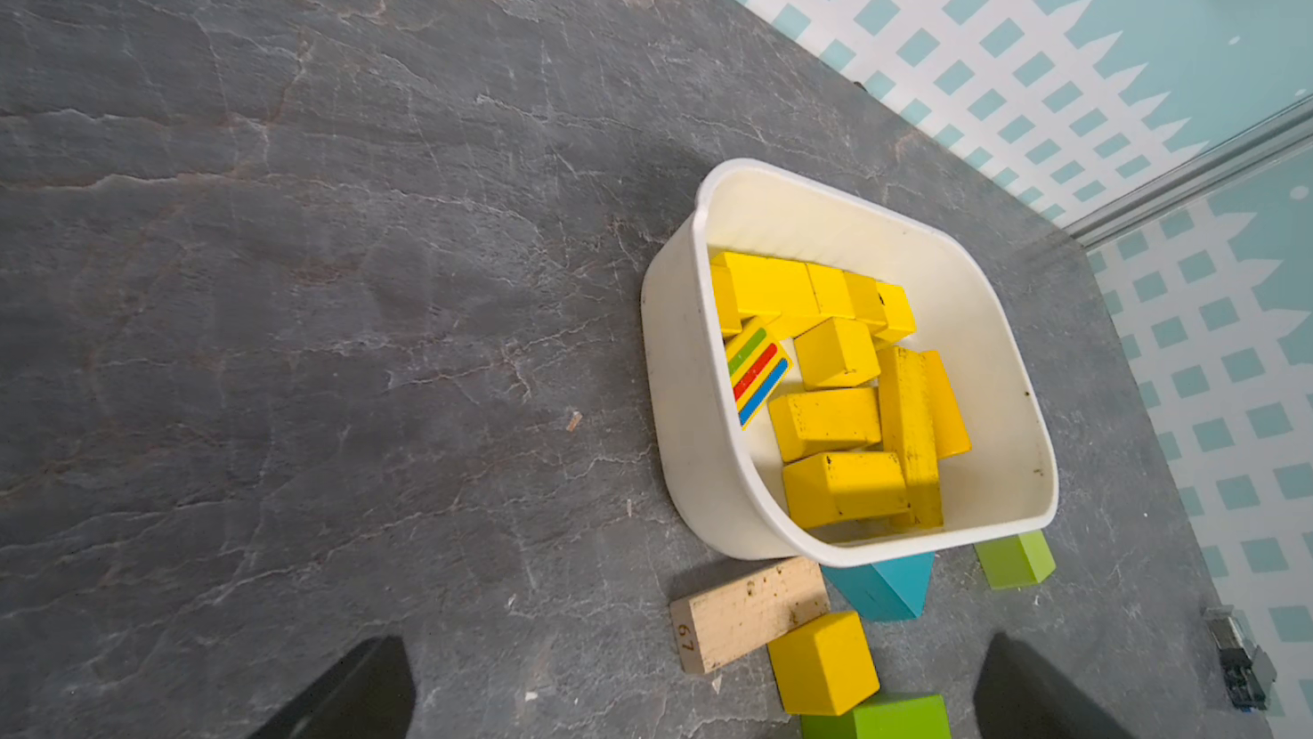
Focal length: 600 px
To grasp the small yellow block at (825, 669), the gripper must open about 39 mm.
The distance between the lens and the white bin is 295 mm.
A string stretched from the white bin at (765, 213) to the small yellow block at (825, 669) would measure 190 mm.
